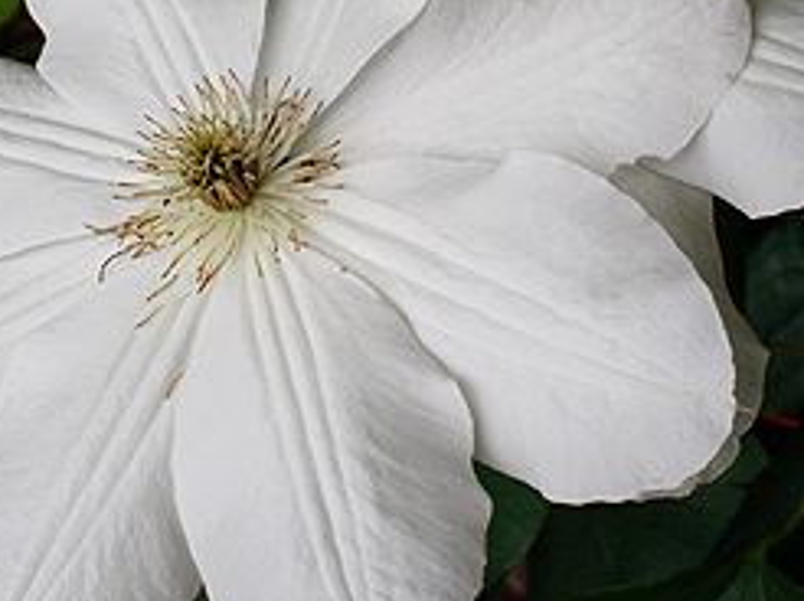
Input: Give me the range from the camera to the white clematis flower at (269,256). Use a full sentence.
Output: The distance between the lens and the white clematis flower at (269,256) is 0.478 m.
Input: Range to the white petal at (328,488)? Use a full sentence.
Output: The white petal at (328,488) lies at roughly 0.450 m from the camera.
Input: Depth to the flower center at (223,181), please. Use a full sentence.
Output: The range from the camera to the flower center at (223,181) is 0.477 m.
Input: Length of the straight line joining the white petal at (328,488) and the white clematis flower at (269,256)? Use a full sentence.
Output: distance from the white petal at (328,488) to the white clematis flower at (269,256) is roughly 0.043 m
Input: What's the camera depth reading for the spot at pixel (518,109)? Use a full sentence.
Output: In camera coordinates, the spot at pixel (518,109) has a depth of 0.455 m.
